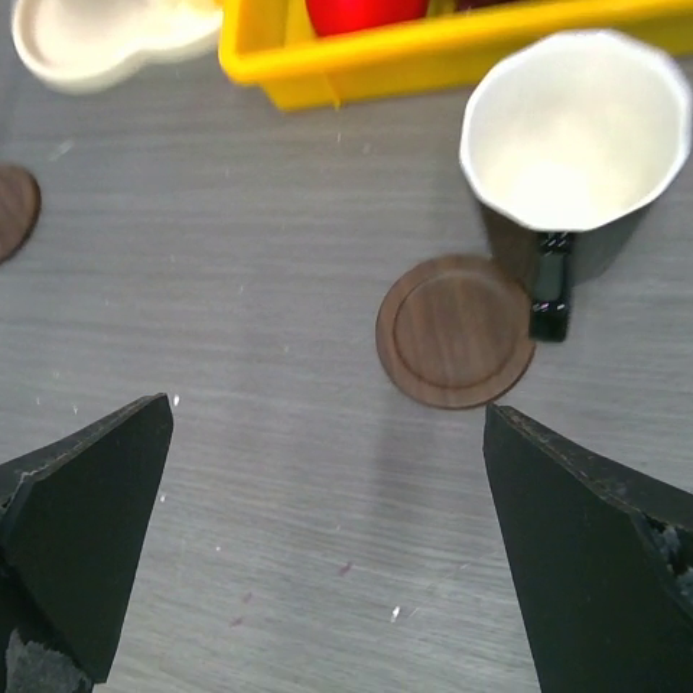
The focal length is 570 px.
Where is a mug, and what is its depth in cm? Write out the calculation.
Position in the image: (578, 130)
Edges: (466, 104), (635, 220)
Apparent size = sqrt((635 - 466)^2 + (220 - 104)^2) = 205 px
Actual size: about 8.0 cm
Distance = focal length * actual size / apparent size = 570 * 8.0 / 205 = 22.2 cm
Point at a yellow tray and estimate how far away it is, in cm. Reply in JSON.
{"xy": [423, 68], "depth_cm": 33.6}
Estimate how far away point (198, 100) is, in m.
0.419
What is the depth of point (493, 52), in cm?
31.6
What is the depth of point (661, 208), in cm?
30.5
